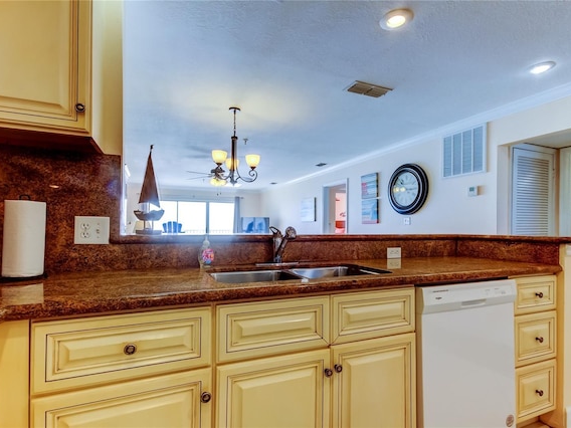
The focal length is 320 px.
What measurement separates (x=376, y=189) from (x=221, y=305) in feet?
13.8

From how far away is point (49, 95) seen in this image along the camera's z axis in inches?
41.0

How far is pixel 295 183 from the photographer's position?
25.7ft

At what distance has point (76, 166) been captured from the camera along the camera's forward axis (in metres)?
1.36

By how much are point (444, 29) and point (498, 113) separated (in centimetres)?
177

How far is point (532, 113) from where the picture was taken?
9.56 feet

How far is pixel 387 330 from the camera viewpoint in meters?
1.26

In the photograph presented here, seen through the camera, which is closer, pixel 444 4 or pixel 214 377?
pixel 214 377

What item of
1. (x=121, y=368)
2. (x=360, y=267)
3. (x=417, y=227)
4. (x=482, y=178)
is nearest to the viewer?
(x=121, y=368)

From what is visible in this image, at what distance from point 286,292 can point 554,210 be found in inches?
161

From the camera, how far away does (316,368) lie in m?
1.14

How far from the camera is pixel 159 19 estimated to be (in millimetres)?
1829

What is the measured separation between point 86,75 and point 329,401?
1434mm

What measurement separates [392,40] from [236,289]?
1874 millimetres

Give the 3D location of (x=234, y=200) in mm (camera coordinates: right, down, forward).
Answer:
(-1566, -419, 9866)

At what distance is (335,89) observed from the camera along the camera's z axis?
2744 millimetres

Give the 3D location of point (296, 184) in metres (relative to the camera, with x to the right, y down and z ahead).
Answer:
(0.27, -0.73, 7.81)

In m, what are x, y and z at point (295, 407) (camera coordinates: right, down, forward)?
(0.04, 0.68, 1.11)

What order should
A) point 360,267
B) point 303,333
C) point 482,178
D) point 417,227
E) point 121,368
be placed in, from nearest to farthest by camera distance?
point 121,368 → point 303,333 → point 360,267 → point 482,178 → point 417,227

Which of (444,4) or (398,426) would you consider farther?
(444,4)

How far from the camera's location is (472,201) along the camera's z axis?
343cm

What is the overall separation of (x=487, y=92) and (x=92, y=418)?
11.3 ft

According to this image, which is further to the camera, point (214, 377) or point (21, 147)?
point (21, 147)
